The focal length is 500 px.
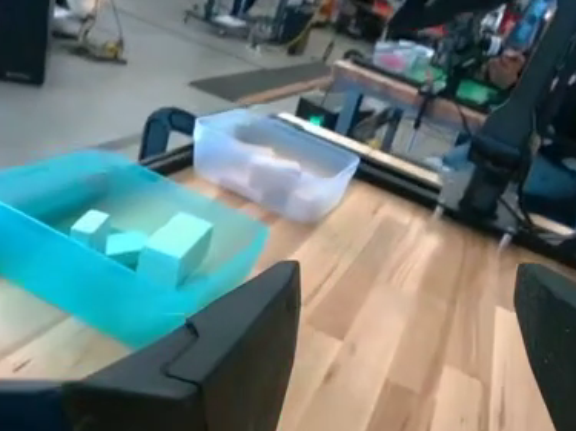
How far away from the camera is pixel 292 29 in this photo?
5325 mm

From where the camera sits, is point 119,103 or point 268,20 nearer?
point 119,103

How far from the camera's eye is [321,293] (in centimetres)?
47.7

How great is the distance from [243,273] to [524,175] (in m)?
0.47

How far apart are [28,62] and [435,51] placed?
232.1cm

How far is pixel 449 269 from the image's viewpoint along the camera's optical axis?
579 mm

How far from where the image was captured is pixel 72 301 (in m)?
0.37

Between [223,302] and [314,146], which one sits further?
[314,146]

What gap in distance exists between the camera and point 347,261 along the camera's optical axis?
0.54 metres

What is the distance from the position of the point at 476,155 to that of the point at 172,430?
0.71 meters

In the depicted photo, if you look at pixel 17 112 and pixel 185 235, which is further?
pixel 17 112

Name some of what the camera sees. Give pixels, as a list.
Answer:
- clear bin (268,172)

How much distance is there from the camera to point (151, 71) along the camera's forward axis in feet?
12.88

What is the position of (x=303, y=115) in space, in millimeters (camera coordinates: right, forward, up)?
(90, 2681, 535)

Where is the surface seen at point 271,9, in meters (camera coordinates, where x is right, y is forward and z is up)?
(-0.167, 5.370, 2.208)

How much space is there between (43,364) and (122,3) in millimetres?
5714

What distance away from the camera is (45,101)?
291.6 cm

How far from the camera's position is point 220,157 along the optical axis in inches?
23.84
